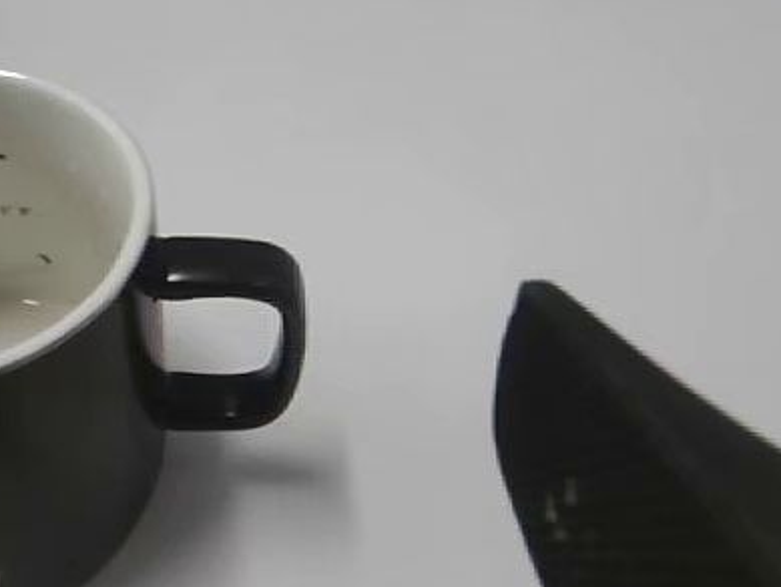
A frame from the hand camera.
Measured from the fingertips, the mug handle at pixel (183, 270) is 6.7 cm away.
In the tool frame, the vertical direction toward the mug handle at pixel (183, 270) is down.
